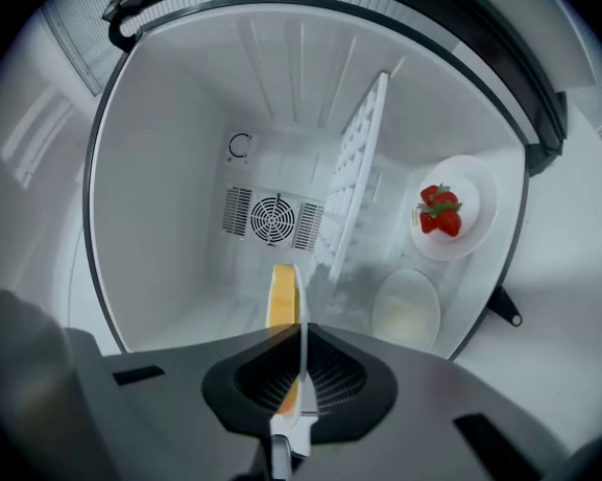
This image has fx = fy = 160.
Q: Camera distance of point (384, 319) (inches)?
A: 10.3in
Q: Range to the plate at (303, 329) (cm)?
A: 10.0cm
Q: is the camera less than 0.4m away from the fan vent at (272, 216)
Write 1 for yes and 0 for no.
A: 1
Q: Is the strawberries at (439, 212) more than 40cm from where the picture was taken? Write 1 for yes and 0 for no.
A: 0
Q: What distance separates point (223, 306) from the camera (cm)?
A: 27.6cm
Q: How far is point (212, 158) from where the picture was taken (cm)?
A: 24.2cm
